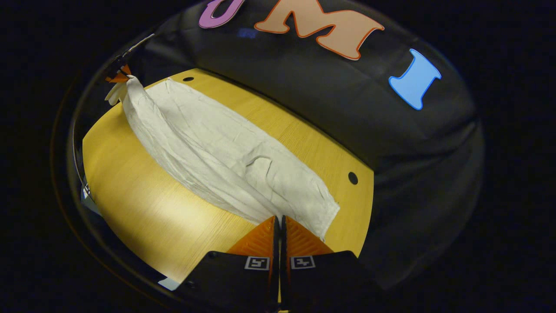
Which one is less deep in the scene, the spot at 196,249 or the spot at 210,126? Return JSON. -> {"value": "spot at 196,249"}
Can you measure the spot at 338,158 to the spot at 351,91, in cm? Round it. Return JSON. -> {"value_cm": 25}
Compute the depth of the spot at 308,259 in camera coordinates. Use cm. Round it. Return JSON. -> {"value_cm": 6}
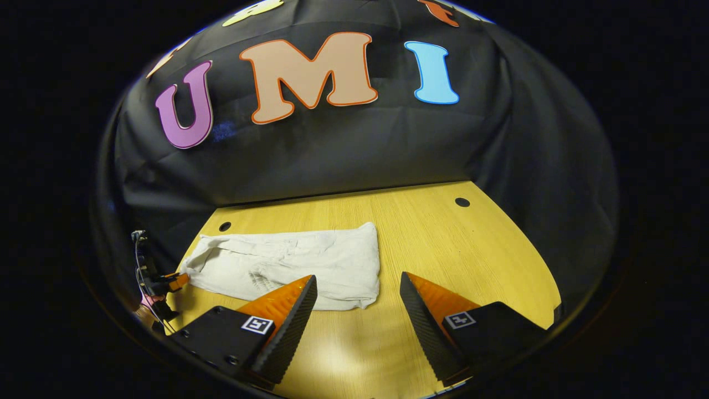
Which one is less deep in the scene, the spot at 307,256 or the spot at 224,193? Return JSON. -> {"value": "spot at 307,256"}
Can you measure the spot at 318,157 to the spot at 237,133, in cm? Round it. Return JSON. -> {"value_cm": 28}
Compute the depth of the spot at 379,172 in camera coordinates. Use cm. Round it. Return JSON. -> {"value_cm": 57}
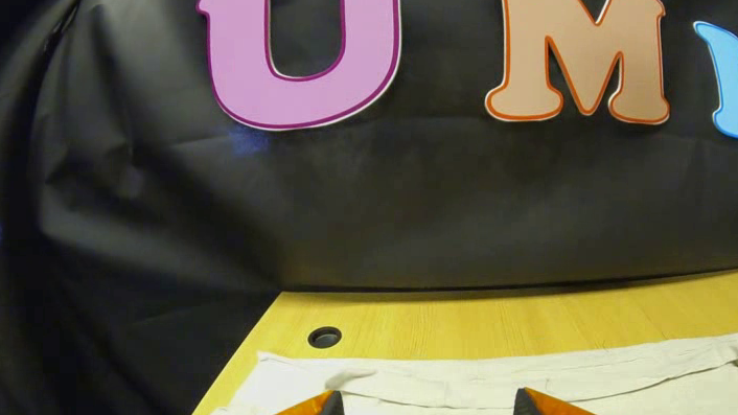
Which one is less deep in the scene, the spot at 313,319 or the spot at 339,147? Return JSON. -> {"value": "spot at 339,147"}
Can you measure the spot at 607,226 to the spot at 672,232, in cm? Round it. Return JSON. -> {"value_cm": 15}
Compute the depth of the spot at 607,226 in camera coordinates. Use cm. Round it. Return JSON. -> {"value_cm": 42}
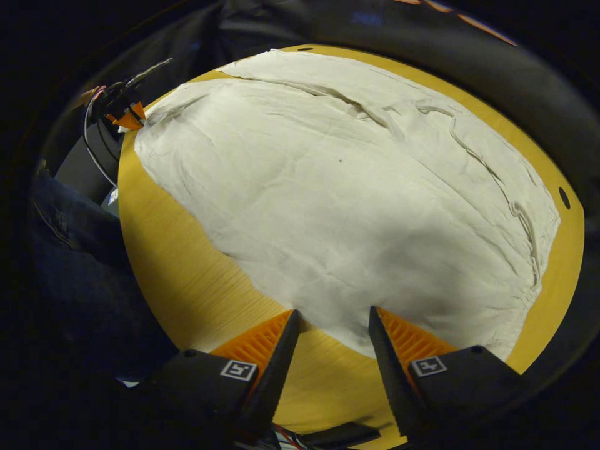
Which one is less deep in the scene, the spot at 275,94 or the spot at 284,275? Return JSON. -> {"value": "spot at 284,275"}
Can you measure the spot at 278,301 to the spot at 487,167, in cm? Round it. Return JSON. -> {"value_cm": 27}
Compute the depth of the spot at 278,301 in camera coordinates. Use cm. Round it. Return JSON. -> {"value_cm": 14}
